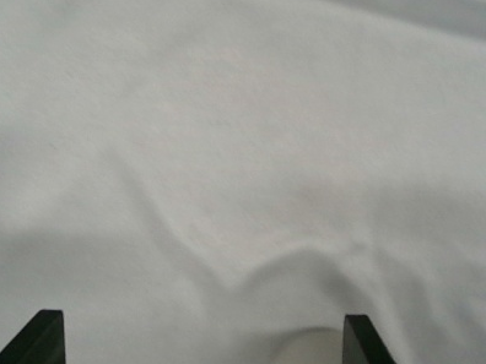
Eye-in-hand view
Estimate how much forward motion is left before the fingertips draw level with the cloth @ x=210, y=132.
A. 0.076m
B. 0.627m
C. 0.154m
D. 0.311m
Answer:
C
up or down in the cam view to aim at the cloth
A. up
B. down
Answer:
A
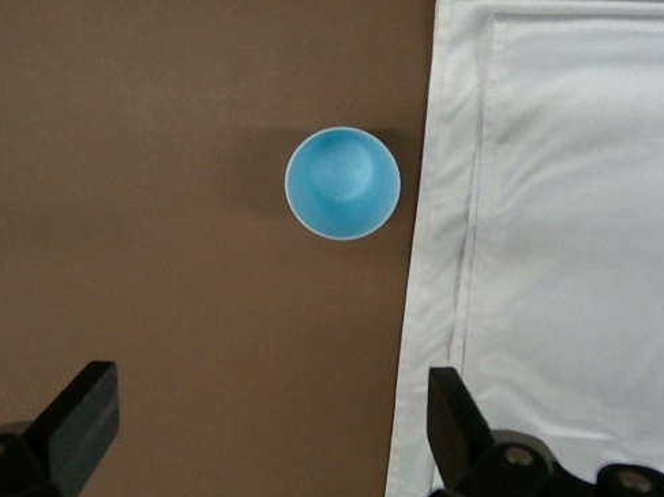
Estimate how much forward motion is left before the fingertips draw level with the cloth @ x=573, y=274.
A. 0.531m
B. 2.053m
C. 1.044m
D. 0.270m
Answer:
D
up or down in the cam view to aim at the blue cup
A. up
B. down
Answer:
A
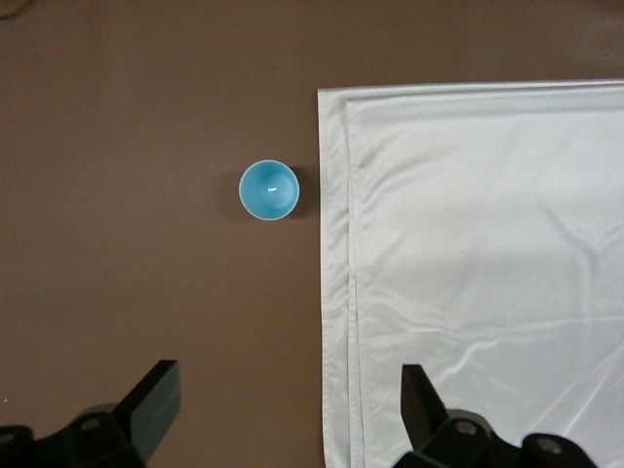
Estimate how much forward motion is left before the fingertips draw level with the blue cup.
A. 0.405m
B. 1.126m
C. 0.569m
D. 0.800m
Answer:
A
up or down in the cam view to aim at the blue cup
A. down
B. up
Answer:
B
